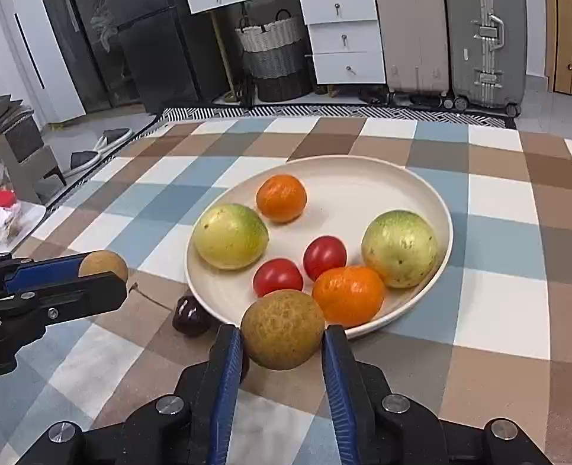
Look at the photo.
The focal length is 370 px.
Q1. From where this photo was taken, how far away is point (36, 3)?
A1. I'd estimate 229.2 centimeters.

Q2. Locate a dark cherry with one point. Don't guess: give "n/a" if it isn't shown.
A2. (191, 312)

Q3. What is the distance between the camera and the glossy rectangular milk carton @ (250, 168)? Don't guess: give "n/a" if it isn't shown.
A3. n/a

